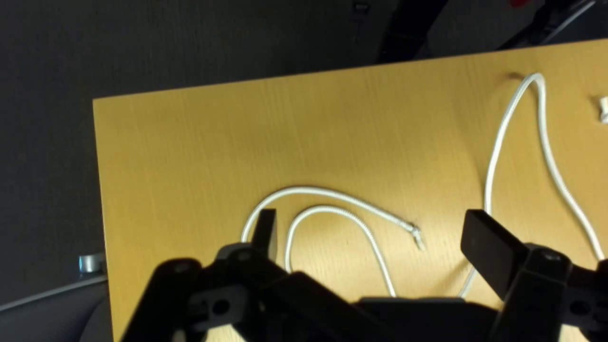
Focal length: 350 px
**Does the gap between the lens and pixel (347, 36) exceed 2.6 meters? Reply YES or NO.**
NO

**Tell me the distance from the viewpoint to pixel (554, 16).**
Approximately 0.39 meters.

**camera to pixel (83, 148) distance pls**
About 1.50 meters.

